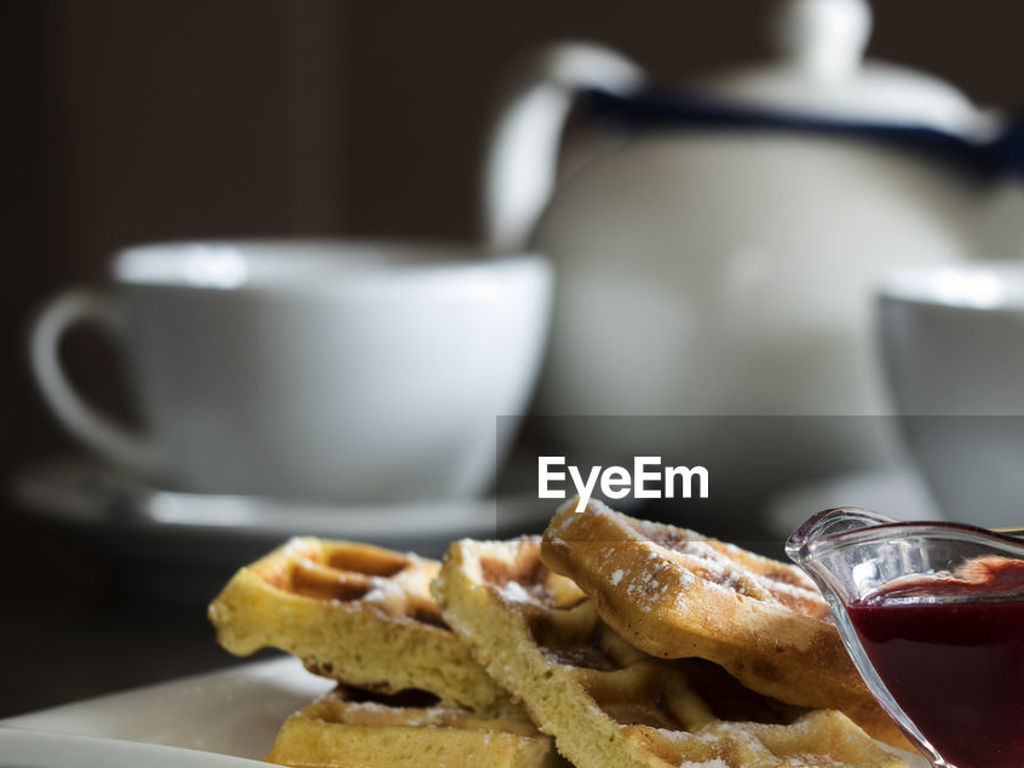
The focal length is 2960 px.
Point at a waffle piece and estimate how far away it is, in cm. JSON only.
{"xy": [677, 728], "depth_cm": 52.0}
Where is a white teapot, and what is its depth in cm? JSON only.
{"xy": [784, 223], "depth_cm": 78.2}
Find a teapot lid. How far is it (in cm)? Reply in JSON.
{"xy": [839, 74], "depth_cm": 82.0}
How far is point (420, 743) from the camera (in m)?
0.52
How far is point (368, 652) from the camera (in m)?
0.53
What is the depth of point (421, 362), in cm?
75.7
